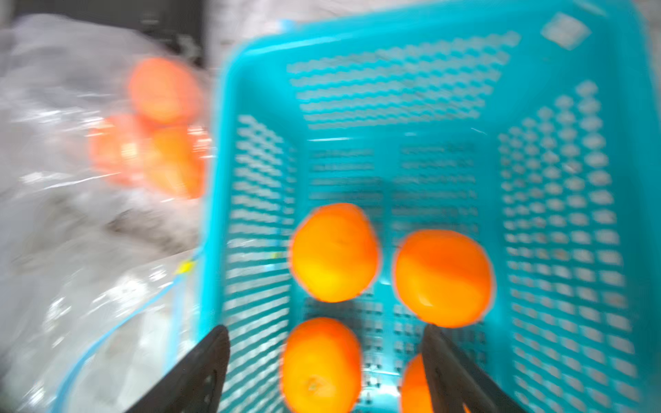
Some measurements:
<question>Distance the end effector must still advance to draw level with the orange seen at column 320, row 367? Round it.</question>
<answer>About 5 centimeters, forward only.</answer>
